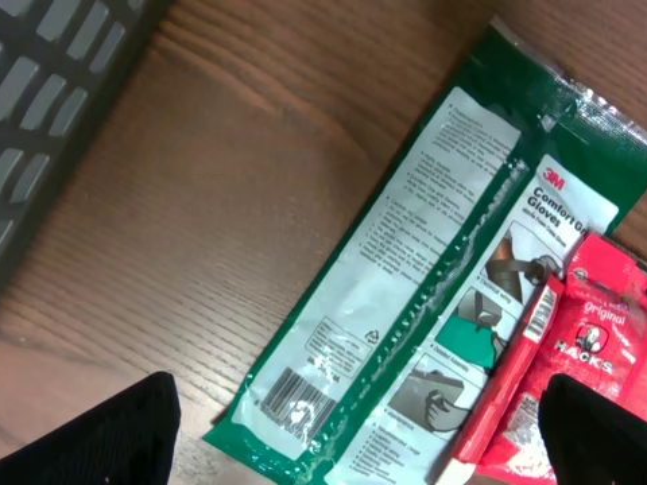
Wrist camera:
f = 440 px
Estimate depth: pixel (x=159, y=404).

Close to 94 mm.

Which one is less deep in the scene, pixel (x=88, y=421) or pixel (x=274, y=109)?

Pretty sure it's pixel (x=88, y=421).

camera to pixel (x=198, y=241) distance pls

It's 274 mm away.

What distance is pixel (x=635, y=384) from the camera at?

Maybe 235 mm.

